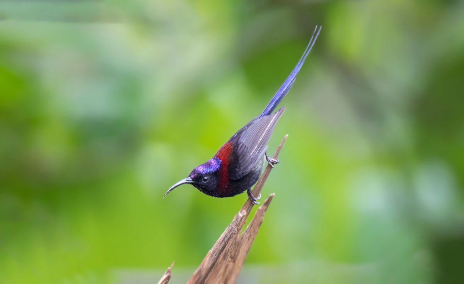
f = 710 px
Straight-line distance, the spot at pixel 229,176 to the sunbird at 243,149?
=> 20 mm
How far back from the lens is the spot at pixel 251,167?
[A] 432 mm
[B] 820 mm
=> [A] 432 mm
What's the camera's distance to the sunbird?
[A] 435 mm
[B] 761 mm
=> [A] 435 mm
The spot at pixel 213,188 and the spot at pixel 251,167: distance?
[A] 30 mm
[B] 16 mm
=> [A] 30 mm
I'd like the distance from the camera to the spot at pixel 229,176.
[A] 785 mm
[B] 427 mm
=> [B] 427 mm
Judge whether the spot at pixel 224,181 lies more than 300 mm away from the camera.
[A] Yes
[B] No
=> [A] Yes
